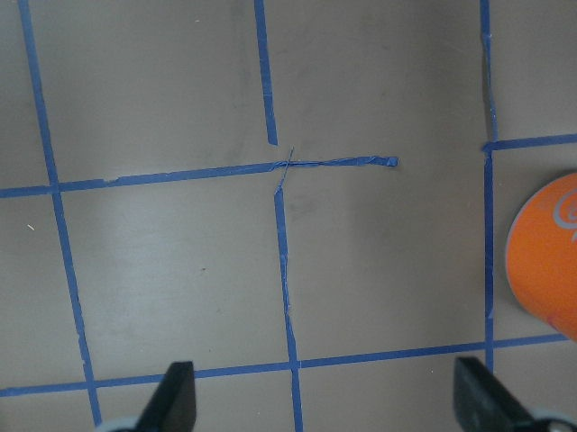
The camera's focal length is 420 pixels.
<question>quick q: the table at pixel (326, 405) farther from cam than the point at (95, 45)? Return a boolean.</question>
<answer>true</answer>
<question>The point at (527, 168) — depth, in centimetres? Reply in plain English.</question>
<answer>The z-distance from the camera to the point at (527, 168) is 47.2 centimetres.</answer>
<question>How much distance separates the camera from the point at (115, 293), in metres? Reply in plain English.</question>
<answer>The z-distance from the camera to the point at (115, 293) is 0.482 metres.</answer>
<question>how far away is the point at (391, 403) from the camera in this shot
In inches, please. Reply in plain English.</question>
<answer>The z-distance from the camera to the point at (391, 403) is 20.3 inches.</answer>
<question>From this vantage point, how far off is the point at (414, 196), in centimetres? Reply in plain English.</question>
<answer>The camera is separated from the point at (414, 196) by 47.3 centimetres.</answer>
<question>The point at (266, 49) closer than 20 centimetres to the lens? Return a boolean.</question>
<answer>false</answer>
